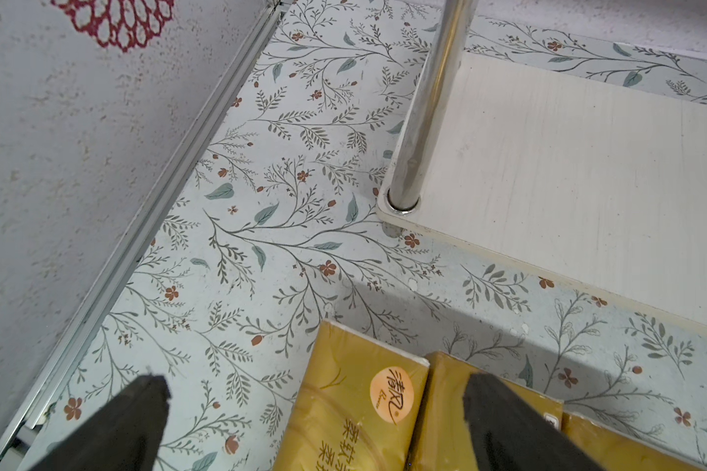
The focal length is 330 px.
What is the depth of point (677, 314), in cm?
23.5
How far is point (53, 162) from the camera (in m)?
0.311
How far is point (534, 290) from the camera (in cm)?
31.2
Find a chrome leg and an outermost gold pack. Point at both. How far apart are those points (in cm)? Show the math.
Chrome leg: at (411, 158), depth ≈ 22.3 cm
Outermost gold pack: at (345, 443), depth ≈ 21.2 cm
Difference across the image ≈ 17.7 cm
Depth difference = 22.3 - 21.2 = 1.1 cm
Total distance = sqrt(difference across the image^2 + depth difference^2) = sqrt(17.7^2 + 1.1^2) = 17.7 cm
